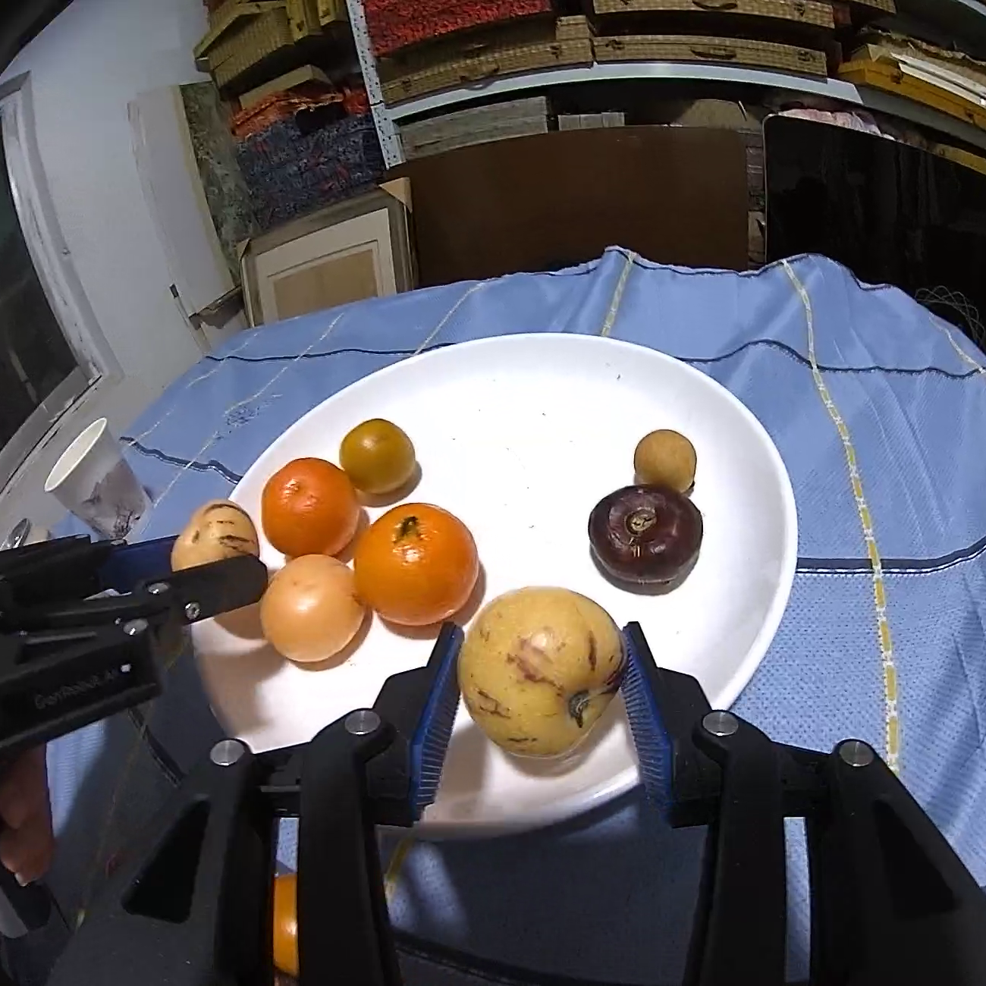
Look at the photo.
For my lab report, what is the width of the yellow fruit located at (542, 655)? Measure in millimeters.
About 36 mm.
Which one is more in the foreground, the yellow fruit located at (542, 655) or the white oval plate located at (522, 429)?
The yellow fruit, I think.
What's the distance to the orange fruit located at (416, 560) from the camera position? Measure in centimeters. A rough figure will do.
I'd say 15 cm.
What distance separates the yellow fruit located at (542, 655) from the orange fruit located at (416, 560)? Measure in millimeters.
roughly 72 mm
